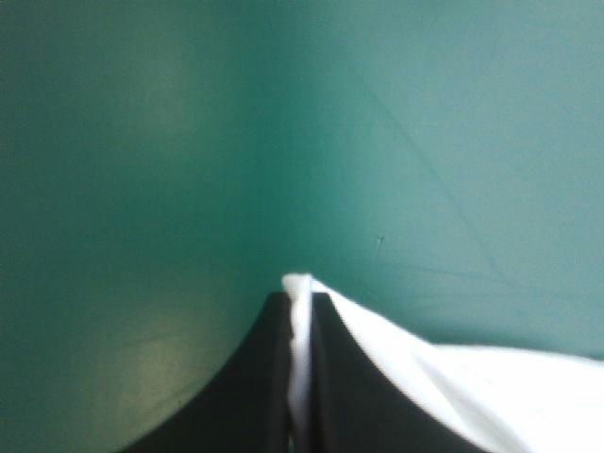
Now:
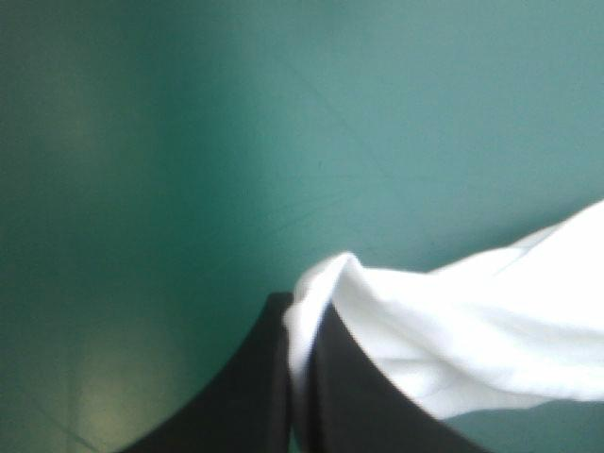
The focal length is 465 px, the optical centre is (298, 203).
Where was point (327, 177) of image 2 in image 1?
[384, 260]
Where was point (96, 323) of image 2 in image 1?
out of view
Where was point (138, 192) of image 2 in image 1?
[81, 240]
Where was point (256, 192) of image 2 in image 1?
[260, 266]
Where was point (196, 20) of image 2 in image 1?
out of view
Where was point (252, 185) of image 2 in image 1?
[256, 254]
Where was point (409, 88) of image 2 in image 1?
[561, 115]
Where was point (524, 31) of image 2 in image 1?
out of view
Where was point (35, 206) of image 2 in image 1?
out of view
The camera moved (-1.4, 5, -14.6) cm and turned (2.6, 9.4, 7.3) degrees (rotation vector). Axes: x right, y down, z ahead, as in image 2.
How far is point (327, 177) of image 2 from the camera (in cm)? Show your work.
In image 1: (384, 260)
Lens distortion: small
With the camera's turn undone = (384, 260) rotated by (-2.6, -9.4, -7.3) degrees = (315, 274)
Parallax in y = 274 − 177 = 97 px
Pixels from centre = 274 − 203 = 71 px
Depth = (focal length × move down − pixels from centre × move ahead) / parallax = (465 × 5 − 71 × (-14.6)) / 97 = (2325 − (-1036.6)) / 97 = 3361.6 / 97 = 34.7 cm
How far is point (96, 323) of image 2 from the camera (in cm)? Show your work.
In image 1: out of view, so can't triangulate
Estimated depth ≈ 33.0 cm
